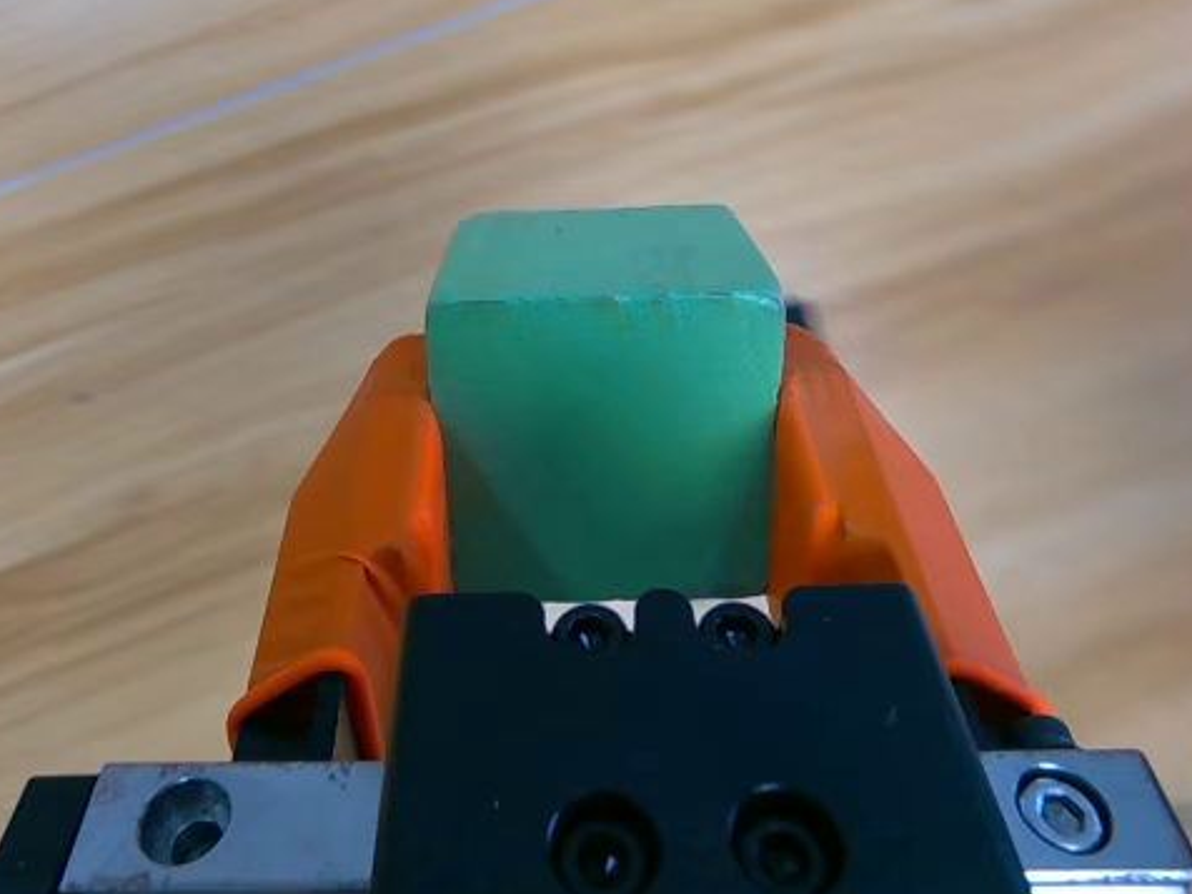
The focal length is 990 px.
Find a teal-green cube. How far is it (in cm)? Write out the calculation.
Position in the image: (602, 339)
Opposite edges: (436, 409), (774, 398)
Span in the image = sqrt((774 - 436)^2 + (409 - 398)^2) = 338 px
Physical span: about 4.1 cm
Distance from the camera = focal length * physical span / span in the image = 990 * 4.1 / 338 = 12.0 cm
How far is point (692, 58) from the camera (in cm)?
39.9
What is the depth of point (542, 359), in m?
0.119
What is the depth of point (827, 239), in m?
0.405
